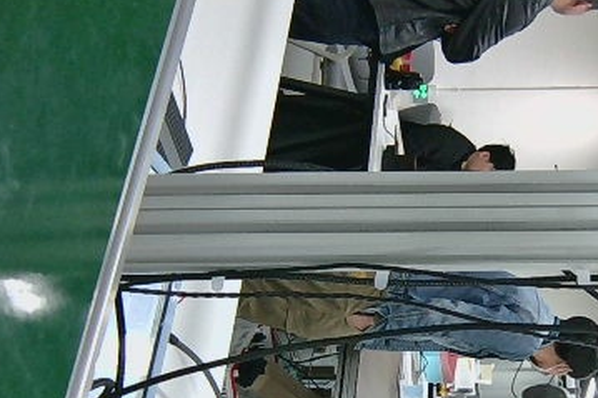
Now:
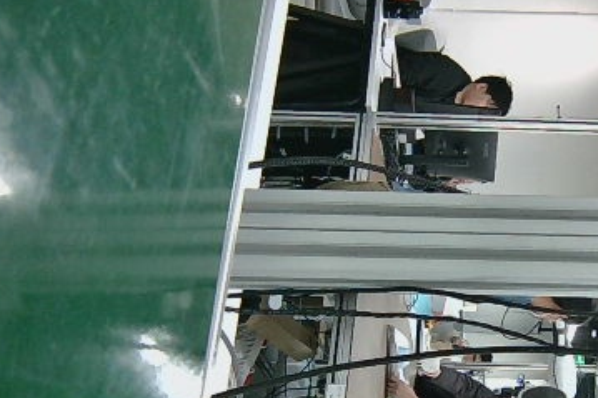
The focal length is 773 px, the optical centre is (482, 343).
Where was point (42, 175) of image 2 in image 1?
out of view
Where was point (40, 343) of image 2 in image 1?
out of view
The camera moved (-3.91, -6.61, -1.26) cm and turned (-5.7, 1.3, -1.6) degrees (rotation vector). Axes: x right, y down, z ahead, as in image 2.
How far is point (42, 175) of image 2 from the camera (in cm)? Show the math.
Same point in image 1: out of view, so can't triangulate
Depth ≈ 19.3 cm
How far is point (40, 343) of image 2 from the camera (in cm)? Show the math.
Same point in image 1: out of view, so can't triangulate
Depth ≈ 19.3 cm
